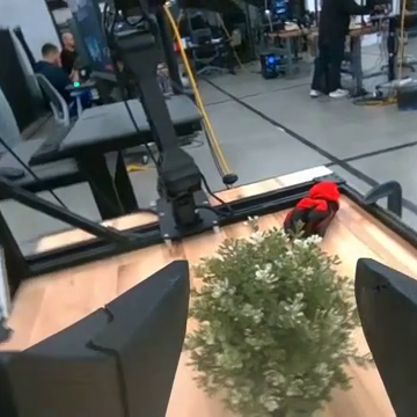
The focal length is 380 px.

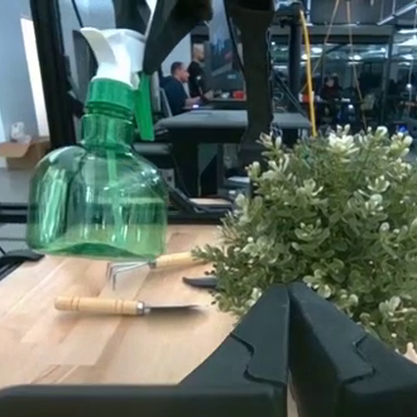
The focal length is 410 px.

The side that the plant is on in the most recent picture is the right.
